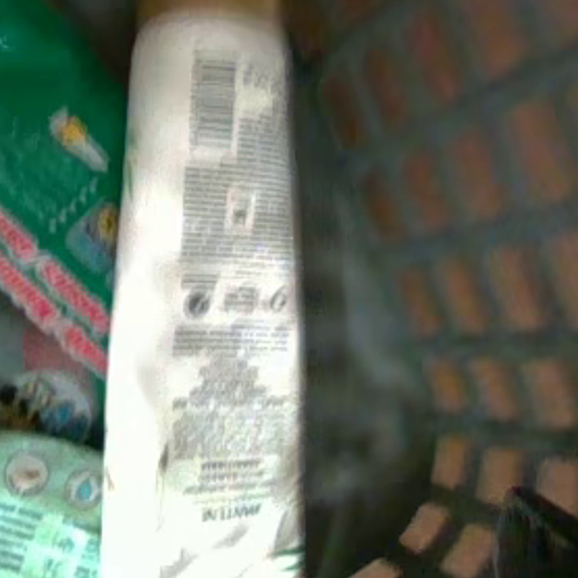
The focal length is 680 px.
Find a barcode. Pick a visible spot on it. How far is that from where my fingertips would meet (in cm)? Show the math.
Where the fingertips would meet: at (218, 530), depth ≈ 9.5 cm
Barcode: at (215, 69), depth ≈ 19.8 cm
Forward = object depth − fingertip depth = 19.8 − 9.5 = 10.3 cm
Right of the fingertips ≈ -0.2 cm
Down from the fingertips ≈ -9.9 cm
Total distance = √(forward² + right² + down²) = √(10.3² + (-0.2)² + (-9.9)²) = 14.3 cm
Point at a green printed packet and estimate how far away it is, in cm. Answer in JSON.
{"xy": [11, 485], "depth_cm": 18.9}
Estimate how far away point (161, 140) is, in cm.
19.6
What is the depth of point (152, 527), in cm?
18.6
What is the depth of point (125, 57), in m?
0.230
